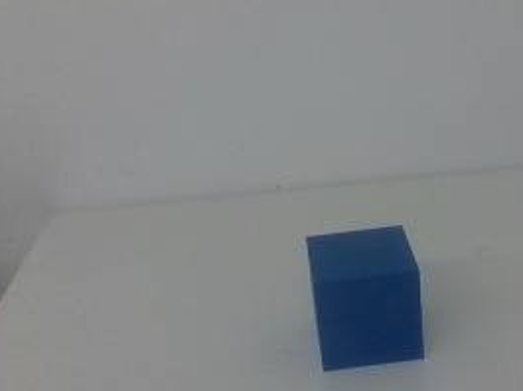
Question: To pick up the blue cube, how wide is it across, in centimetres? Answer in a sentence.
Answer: The breadth of the blue cube is about 5.0cm.

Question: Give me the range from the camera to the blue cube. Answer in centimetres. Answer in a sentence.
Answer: The estimated depth of the blue cube from the camera is 41.5cm.

